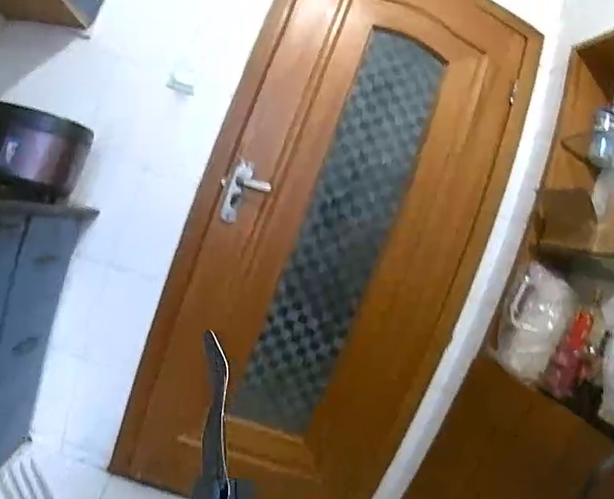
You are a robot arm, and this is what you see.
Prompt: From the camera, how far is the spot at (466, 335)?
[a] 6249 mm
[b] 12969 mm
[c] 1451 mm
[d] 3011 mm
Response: [c] 1451 mm

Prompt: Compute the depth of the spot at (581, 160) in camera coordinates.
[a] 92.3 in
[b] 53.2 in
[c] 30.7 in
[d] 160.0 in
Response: [b] 53.2 in

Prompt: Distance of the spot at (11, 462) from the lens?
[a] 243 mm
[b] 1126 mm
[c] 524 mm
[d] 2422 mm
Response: [b] 1126 mm

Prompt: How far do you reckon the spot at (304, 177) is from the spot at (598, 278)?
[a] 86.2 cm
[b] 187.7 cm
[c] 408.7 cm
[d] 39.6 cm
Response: [a] 86.2 cm

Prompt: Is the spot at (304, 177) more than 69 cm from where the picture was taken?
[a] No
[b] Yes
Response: [b] Yes

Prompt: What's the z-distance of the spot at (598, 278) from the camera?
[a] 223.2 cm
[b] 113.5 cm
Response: [b] 113.5 cm

